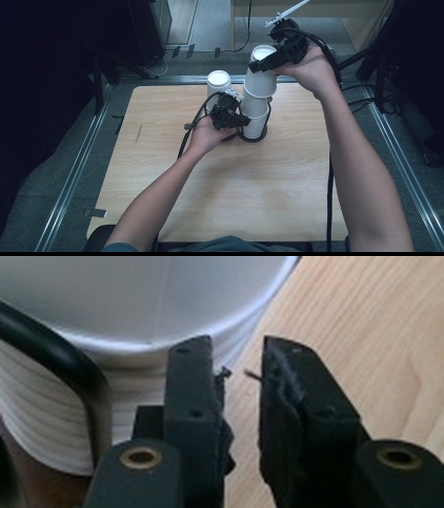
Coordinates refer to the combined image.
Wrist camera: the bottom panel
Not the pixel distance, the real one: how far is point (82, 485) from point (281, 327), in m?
0.129 metres.
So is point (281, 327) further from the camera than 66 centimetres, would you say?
No.
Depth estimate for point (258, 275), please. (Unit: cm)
10.6 centimetres.
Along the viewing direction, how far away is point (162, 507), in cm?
6.2 centimetres.
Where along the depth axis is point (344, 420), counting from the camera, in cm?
8.1 centimetres.
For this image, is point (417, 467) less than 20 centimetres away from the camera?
Yes.
